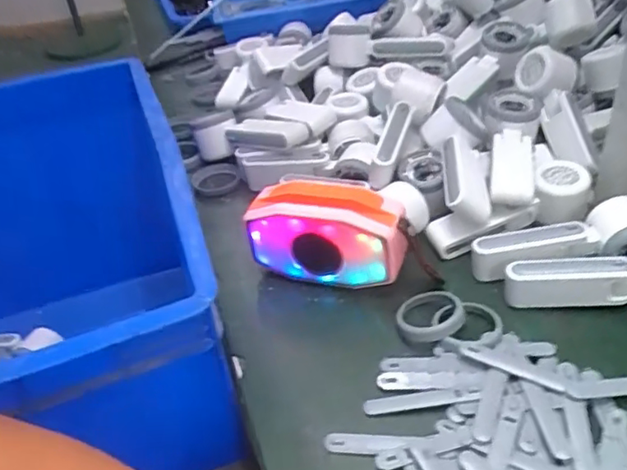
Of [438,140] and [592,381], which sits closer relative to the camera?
[592,381]

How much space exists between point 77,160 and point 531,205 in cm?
55.4

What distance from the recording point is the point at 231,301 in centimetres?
58.3

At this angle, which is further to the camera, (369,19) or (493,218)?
(369,19)

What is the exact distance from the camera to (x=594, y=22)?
2.454 ft

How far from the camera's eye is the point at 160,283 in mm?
926

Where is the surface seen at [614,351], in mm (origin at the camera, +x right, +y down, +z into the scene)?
(244, 94, 478)

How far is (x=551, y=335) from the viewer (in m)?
0.490

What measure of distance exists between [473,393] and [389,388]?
2.54 inches

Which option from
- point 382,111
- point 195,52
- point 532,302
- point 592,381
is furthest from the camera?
point 195,52

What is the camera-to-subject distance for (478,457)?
41.1 centimetres

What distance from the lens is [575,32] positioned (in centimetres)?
74.4

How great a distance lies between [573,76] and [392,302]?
1.212ft

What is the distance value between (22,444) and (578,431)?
356 millimetres

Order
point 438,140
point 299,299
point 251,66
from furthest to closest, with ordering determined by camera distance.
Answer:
point 251,66 > point 438,140 > point 299,299

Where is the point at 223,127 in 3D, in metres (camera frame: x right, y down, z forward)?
(-0.107, -0.128, 0.715)

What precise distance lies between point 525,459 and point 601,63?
1.578 feet

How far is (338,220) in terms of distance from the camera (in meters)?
0.512

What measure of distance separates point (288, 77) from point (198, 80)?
7.90 inches

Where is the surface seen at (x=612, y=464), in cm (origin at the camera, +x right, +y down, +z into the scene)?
(20.2, 15.5, 39.8)

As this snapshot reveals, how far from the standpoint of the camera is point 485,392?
45.1 cm

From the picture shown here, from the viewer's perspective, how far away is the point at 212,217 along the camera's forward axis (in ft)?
2.248

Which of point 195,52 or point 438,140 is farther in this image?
point 195,52
